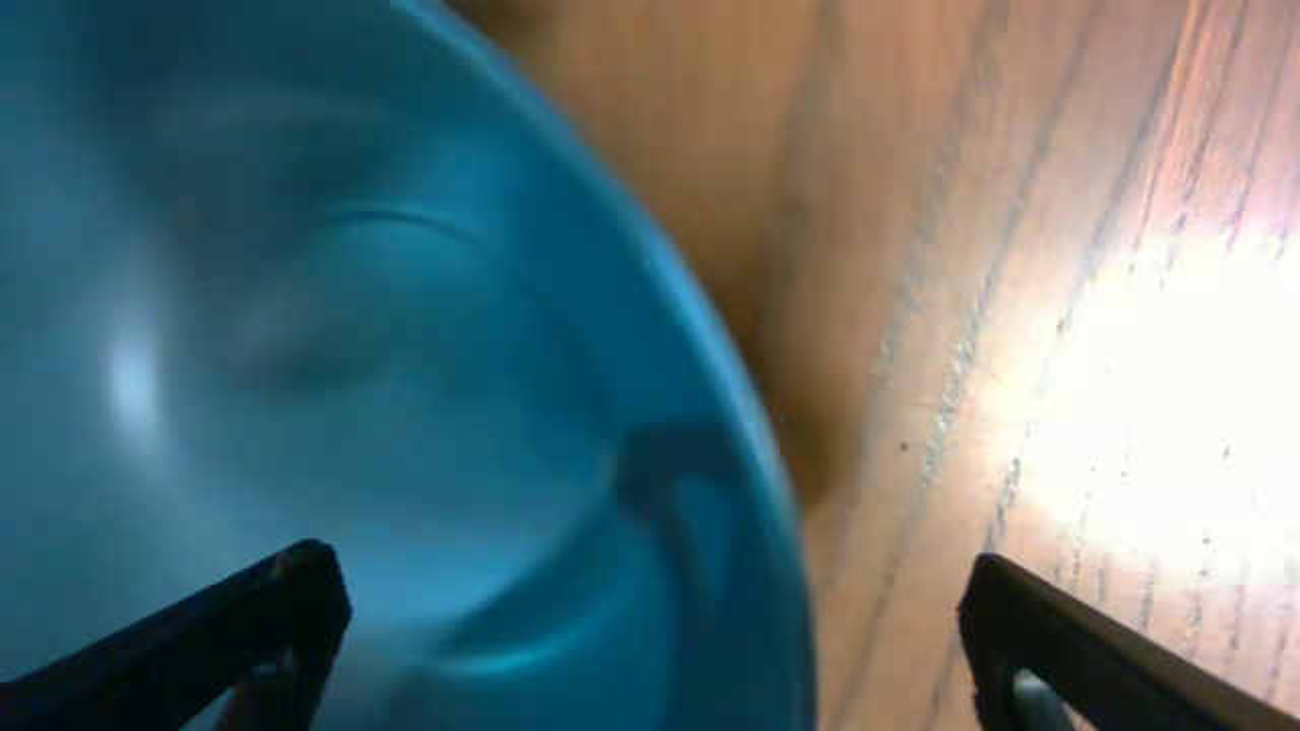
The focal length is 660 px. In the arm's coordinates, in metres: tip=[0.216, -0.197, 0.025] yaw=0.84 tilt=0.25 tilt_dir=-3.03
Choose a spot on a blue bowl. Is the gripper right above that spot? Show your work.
Blue bowl: at (362, 342)
Where the gripper would land: (678, 498)
Offset right in the image ~ -0.067 m
Offset up in the image ~ 0.027 m
Image right, in the arm's axes = (cos(yaw), sin(yaw)) = (cos(0.84), sin(0.84)) = (0.667, 0.745)
Image up, in the arm's axes = (-sin(yaw), cos(yaw)) = (-0.745, 0.667)
Move = offset right * image right + offset up * image up = -0.067 * (0.667, 0.745) + 0.027 * (-0.745, 0.667) = (-0.065, -0.032) m
Target = tip + move = (0.216, -0.197) + (-0.065, -0.032) = (0.151, -0.229) m
Distance to move = sqrt((-0.065)**2 + (-0.032)**2) = 0.072 m
Lined up (within 0.02 m)? 0.072 >= 0.02, so no
